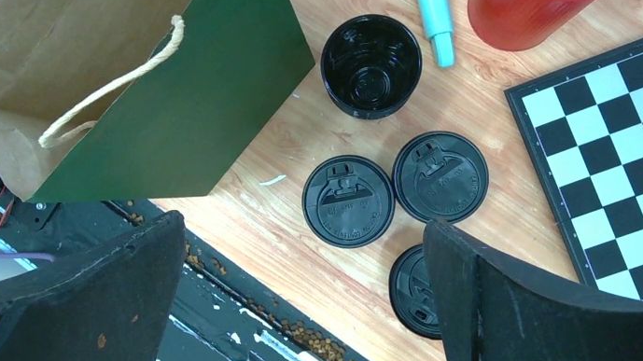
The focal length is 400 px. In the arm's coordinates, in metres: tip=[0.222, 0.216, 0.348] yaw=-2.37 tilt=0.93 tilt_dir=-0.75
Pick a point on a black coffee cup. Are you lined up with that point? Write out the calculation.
Black coffee cup: at (370, 62)
Spot straight below the gripper: (333, 204)
Error right in the picture ≈ 0.040 m
Error up in the picture ≈ 0.153 m
Picture right, in the arm's axes = (cos(yaw), sin(yaw)) = (cos(-2.37), sin(-2.37)) = (-0.717, -0.697)
Picture up, in the arm's axes = (-sin(yaw), cos(yaw)) = (0.697, -0.717)
Move = error right * picture right + error up * picture up = 0.040 * (-0.717, -0.697) + 0.153 * (0.697, -0.717) = (0.078, -0.138) m
New position = tip + move = (0.222, 0.216) + (0.078, -0.138) = (0.300, 0.078) m
Length of the move = sqrt(0.078^2 + (-0.138)^2) = 0.159 m
Lined up (within 0.02 m)? 0.159 >= 0.02, so no
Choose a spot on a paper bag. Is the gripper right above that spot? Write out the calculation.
Paper bag: at (65, 22)
Spot straight below the gripper: (333, 204)
Error right in the picture ≈ -0.188 m
Error up in the picture ≈ 0.137 m
Picture right, in the arm's axes = (cos(yaw), sin(yaw)) = (cos(-2.37), sin(-2.37)) = (-0.717, -0.697)
Picture up, in the arm's axes = (-sin(yaw), cos(yaw)) = (0.697, -0.717)
Move = error right * picture right + error up * picture up = -0.188 * (-0.717, -0.697) + 0.137 * (0.697, -0.717) = (0.230, 0.033) m
New position = tip + move = (0.222, 0.216) + (0.230, 0.033) = (0.452, 0.249) m
Length of the move = sqrt(0.230^2 + 0.033^2) = 0.232 m
Lined up (within 0.02 m)? 0.232 >= 0.02, so no
